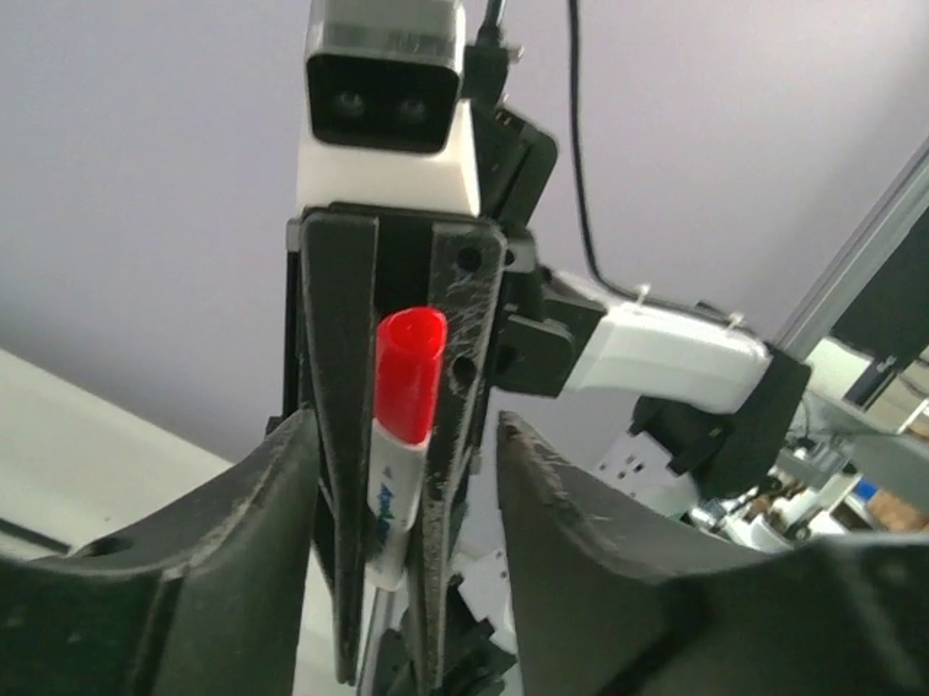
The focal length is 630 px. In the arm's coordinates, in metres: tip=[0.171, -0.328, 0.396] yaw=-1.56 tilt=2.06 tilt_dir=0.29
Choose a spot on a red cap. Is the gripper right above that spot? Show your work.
Red cap: pixel (412, 332)
Going straight down, the gripper lands at: (362, 506)
Error right in the picture ~ -0.011 m (measured in the arm's xy plane; from this camera angle, the point appears right of the landing spot)
Error up in the picture ~ -0.021 m (measured in the arm's xy plane; from this camera angle, the point appears above the landing spot)
Picture right, in the arm's axes = (cos(yaw), sin(yaw)) = (cos(-1.56), sin(-1.56)) = (0.011, -1.000)
Picture up, in the arm's axes = (-sin(yaw), cos(yaw)) = (1.000, 0.011)
Move = error right * picture right + error up * picture up = -0.011 * (0.011, -1.000) + (-0.021) * (1.000, 0.011) = (-0.021, 0.011) m
Target = tip + move = (0.171, -0.328) + (-0.021, 0.011) = (0.150, -0.317) m
Length of the move = sqrt((-0.021)**2 + 0.011**2) = 0.024 m
Lined up (within 0.02 m)? 0.024 >= 0.02, so no
